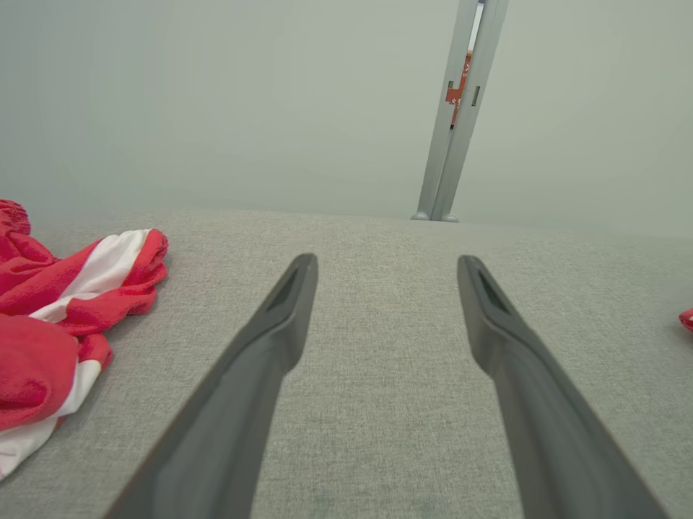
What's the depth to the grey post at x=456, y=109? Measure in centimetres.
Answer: It's roughly 62cm from the lens.
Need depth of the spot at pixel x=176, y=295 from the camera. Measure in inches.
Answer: Depth: 11in.
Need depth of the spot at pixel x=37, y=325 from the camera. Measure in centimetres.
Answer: Close to 20cm.
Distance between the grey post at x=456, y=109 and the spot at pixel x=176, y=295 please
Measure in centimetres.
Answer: Around 57cm.
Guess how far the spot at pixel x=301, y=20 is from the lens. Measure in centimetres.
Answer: About 54cm from the camera.
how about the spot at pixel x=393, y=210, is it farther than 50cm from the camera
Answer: Yes
